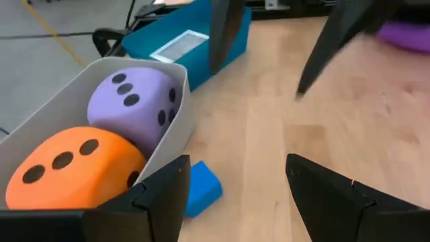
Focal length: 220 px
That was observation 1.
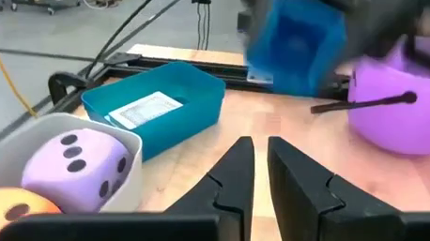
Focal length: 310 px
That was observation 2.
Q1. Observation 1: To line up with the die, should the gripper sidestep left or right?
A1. Left

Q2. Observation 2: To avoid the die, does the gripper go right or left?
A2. Right

